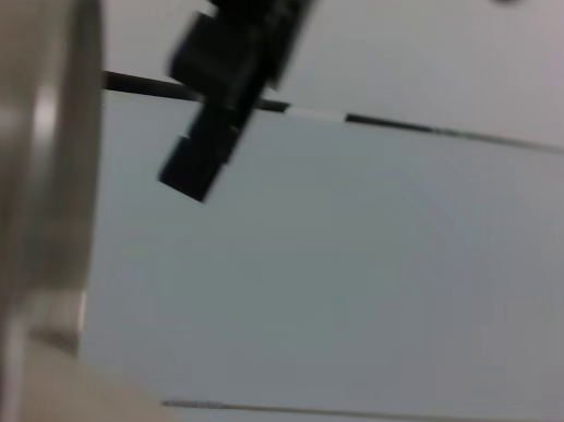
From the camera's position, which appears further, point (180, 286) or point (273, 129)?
point (273, 129)

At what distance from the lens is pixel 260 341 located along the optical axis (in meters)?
0.575

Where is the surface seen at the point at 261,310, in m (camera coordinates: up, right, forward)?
(-0.090, -0.019, 0.599)

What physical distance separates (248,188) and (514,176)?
12.51 inches

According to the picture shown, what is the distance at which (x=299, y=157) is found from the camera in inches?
29.15

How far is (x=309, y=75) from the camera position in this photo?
0.766 m

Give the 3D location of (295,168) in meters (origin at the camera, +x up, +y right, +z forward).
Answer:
(0.047, 0.014, 0.729)

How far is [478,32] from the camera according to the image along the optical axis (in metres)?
0.734

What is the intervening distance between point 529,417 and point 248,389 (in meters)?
0.240

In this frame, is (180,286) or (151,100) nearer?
(180,286)

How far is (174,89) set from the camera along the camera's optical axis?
783mm

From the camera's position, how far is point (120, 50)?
0.769m

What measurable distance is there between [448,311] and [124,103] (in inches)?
16.70

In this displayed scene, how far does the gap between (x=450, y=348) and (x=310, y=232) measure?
174 millimetres

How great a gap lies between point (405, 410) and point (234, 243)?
0.721ft

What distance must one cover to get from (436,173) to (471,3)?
0.185 meters

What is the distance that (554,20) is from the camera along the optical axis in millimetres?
724

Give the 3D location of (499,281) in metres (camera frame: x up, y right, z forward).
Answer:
(-0.070, 0.213, 0.658)

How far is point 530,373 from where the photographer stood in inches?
23.43

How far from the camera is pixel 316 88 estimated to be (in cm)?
77.6
